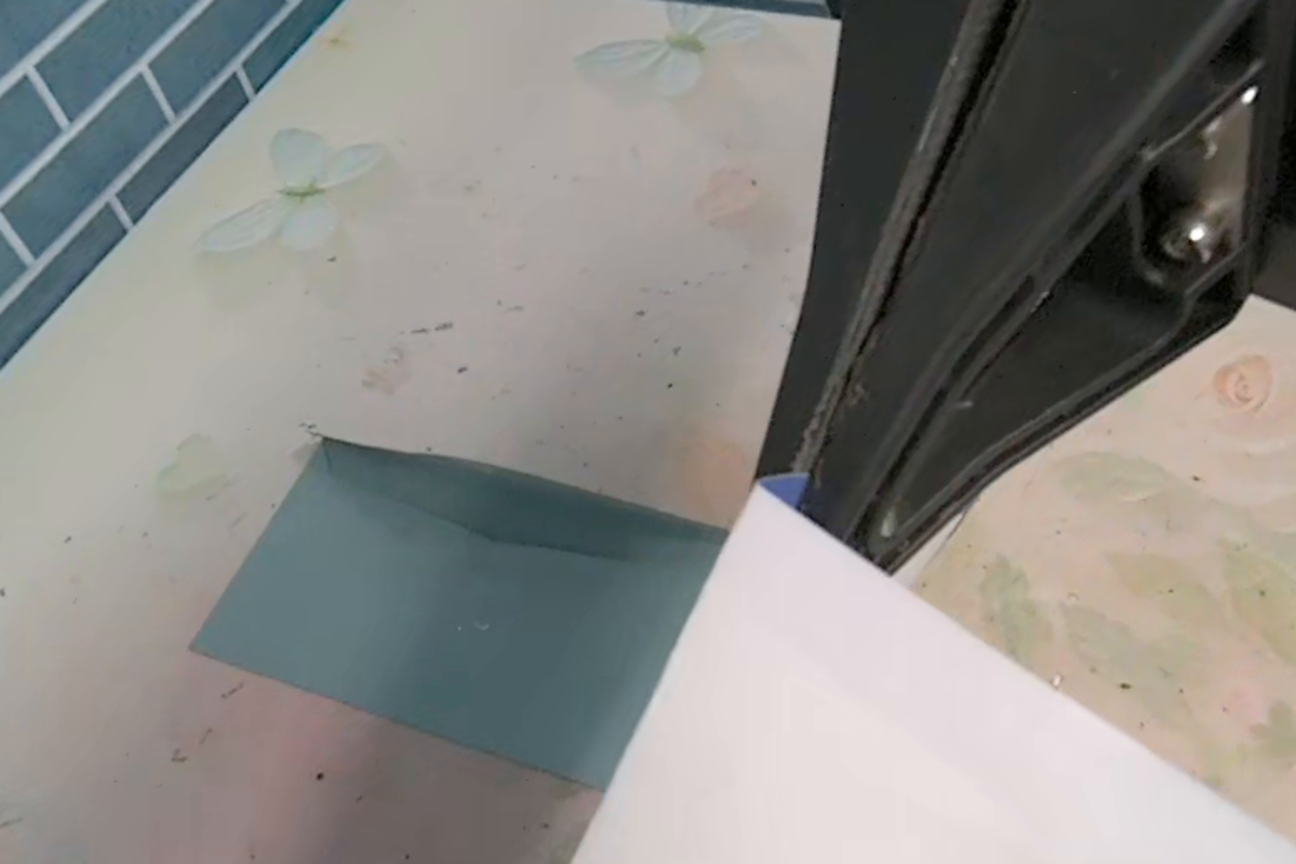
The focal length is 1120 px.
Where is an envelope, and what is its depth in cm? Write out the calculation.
Location: (471, 612)
Edges: (414, 730), (501, 467)
Size in the image = √((501 − 414)² + (730 − 467)²) = 277 px
Physical size ≈ 11.3 cm
Depth = focal length × physical size ÷ size in the image = 1120 × 11.3 ÷ 277 = 45.7 cm
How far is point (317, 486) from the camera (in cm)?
52.1
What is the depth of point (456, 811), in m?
0.420
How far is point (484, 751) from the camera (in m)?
0.433
